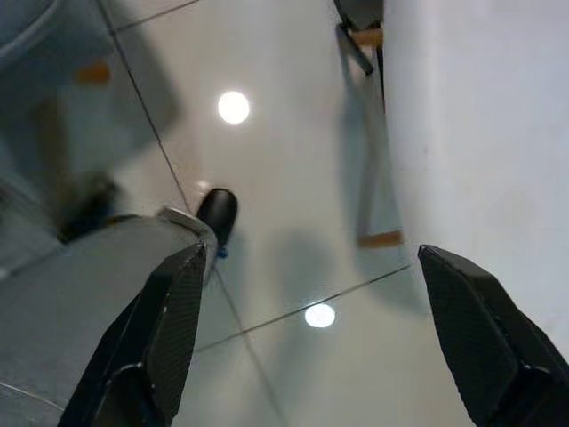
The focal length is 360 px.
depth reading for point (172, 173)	66.3 cm.
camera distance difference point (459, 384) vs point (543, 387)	2.8 cm.
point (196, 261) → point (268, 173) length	55.5 cm.
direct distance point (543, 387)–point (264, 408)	75.7 cm.
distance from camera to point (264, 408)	72.3 cm.
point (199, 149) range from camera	64.6 cm.
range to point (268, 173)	65.1 cm.
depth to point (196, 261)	10.1 cm.
